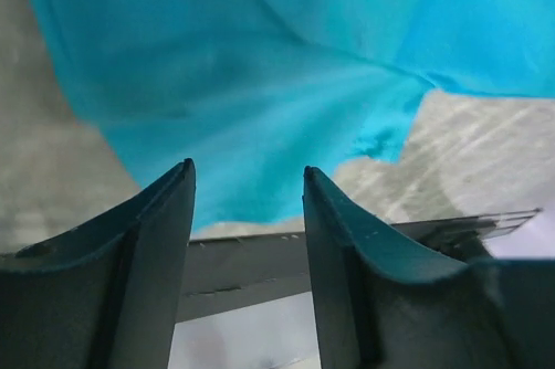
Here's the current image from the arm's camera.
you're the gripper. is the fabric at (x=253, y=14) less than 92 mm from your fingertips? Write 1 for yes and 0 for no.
1

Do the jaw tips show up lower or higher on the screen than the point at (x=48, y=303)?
higher

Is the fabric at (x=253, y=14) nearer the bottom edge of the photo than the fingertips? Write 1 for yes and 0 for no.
0

